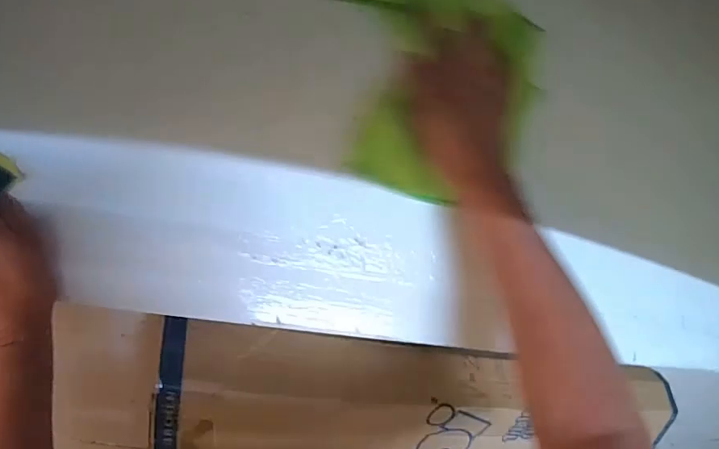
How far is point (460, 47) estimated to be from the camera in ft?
1.260

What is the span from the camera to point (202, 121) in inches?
14.04

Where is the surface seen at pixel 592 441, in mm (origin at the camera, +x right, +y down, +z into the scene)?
(142, 126, 256)

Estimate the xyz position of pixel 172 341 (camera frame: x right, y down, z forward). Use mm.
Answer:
(-152, 90, 376)

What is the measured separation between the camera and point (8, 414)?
234 millimetres

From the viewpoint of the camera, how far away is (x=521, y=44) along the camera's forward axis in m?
0.410

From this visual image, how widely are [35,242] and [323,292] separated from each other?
0.215m

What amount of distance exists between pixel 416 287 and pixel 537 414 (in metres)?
0.140

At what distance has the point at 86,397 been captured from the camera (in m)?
0.400

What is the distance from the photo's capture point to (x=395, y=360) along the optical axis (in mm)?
450

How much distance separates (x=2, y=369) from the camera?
244 mm

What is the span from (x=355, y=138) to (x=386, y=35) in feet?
0.303

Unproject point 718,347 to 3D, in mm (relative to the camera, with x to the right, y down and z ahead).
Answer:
(502, 146, 546)

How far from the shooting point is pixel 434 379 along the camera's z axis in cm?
46.1

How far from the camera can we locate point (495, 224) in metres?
0.363
